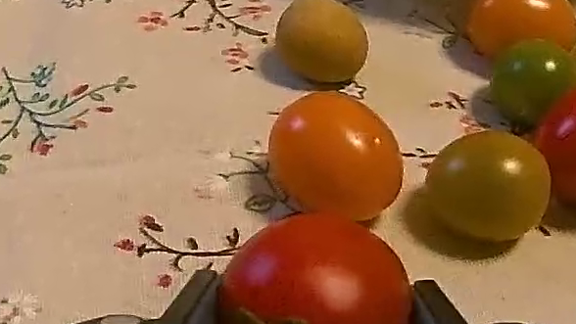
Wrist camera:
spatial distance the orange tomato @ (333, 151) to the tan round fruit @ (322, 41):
5 cm
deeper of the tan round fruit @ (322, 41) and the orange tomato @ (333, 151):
the tan round fruit
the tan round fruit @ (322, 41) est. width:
3 cm
